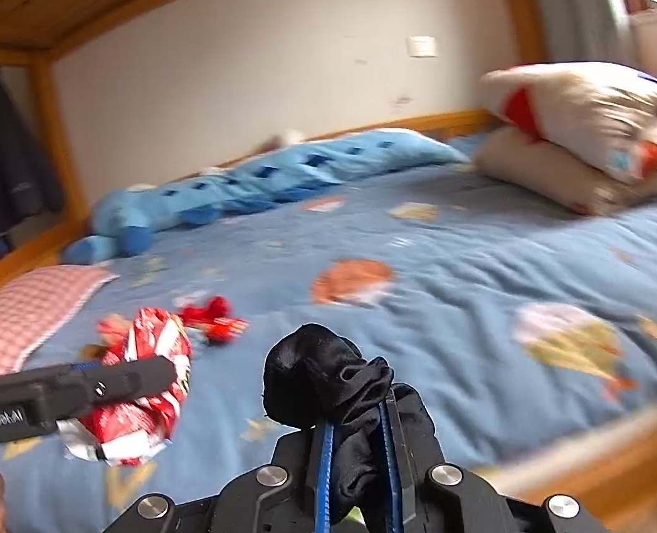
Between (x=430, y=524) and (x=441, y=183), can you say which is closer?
(x=430, y=524)

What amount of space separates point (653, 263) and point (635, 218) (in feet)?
0.545

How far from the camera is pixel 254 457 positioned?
0.316 metres

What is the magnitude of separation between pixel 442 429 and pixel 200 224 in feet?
3.948

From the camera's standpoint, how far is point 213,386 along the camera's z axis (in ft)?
1.371

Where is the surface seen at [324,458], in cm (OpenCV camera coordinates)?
(-0.1, 4.5, 8.3)

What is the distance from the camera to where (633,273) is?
39.0cm

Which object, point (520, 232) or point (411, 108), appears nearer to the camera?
point (520, 232)

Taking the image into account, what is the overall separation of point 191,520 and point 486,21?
1.806 meters

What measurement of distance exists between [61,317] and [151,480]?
0.660m

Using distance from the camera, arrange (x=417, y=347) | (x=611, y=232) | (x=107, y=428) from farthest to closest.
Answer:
(x=611, y=232) > (x=417, y=347) > (x=107, y=428)

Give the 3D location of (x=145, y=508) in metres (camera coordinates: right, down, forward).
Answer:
(-0.039, 0.049, 0.061)

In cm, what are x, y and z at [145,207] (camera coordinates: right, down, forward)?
(-66.8, -22.8, 129.1)

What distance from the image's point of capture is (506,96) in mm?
808

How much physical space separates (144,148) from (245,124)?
433 millimetres

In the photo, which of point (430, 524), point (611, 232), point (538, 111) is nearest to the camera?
point (430, 524)

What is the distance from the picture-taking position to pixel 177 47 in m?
1.281

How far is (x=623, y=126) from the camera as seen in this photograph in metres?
0.533

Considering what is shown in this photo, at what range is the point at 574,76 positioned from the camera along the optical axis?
62.7cm

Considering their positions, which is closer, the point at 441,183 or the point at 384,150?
the point at 441,183

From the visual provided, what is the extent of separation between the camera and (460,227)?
0.728 m

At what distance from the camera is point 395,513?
0.067m

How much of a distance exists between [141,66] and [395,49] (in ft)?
3.346
